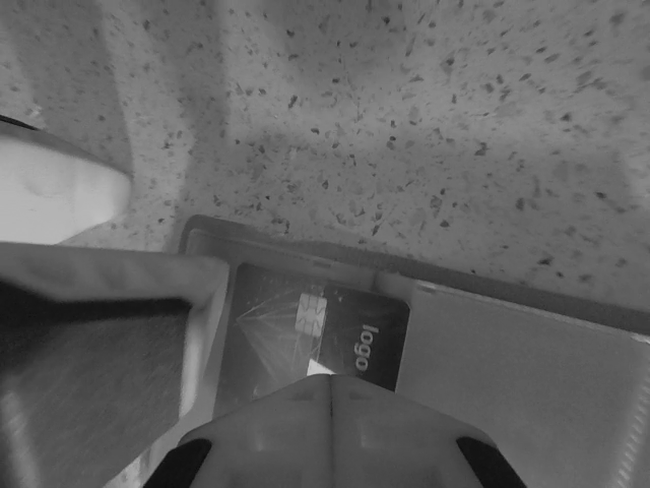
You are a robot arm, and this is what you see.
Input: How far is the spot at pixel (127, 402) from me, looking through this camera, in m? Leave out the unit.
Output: 0.079
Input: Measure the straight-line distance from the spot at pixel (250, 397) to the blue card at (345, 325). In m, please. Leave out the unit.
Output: 0.040
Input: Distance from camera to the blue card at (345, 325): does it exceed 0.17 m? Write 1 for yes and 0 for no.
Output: 0
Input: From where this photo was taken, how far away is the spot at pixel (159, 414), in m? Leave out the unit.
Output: 0.089
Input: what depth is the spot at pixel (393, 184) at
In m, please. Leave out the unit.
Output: 0.113
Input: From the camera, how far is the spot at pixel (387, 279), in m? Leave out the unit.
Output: 0.111
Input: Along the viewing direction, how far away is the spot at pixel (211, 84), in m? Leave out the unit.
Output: 0.137
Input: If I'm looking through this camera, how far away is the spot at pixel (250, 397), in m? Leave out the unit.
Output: 0.124
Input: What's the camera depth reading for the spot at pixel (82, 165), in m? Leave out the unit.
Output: 0.136
